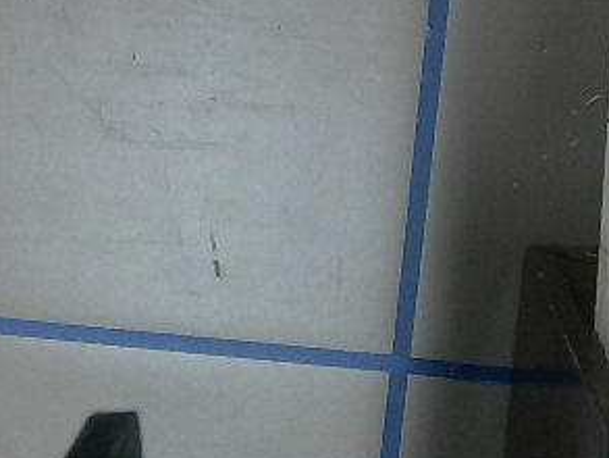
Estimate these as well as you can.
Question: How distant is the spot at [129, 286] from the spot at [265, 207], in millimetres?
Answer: 85 mm.

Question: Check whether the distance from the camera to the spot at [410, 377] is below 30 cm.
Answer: Nope.

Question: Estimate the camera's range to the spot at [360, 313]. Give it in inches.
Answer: 20.2 in.

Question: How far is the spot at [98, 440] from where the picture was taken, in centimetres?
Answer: 13.2 cm.

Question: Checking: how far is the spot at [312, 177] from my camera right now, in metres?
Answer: 0.501 m.

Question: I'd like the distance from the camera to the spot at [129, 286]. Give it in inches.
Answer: 20.6 in.

